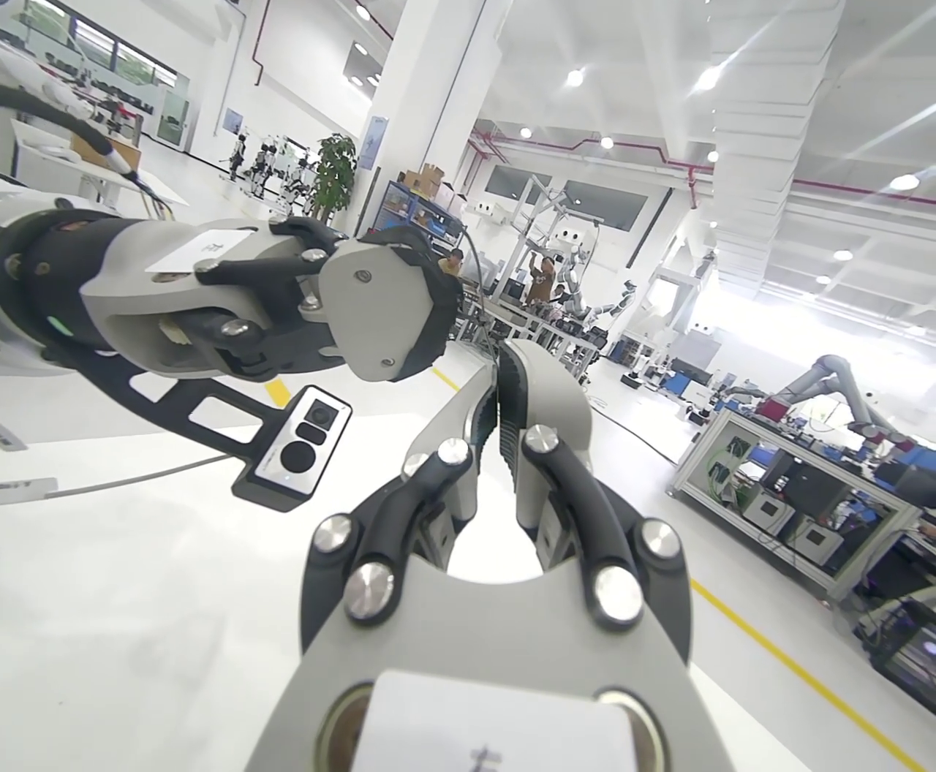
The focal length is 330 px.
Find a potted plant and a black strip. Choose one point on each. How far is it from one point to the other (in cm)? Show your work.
Potted plant: at (336, 167), depth ≈ 485.4 cm
Black strip: at (667, 194), depth ≈ 634.5 cm
Difference in the image plane ≈ 575.0 cm
Depth difference = 634.5 - 485.4 = 149.1 cm
Total distance = √(difference in the image plane² + depth difference²) = √(575.0² + 149.1²) = 594.0 cm
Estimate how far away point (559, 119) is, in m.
6.081
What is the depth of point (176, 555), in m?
0.307
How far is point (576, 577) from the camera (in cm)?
6.3
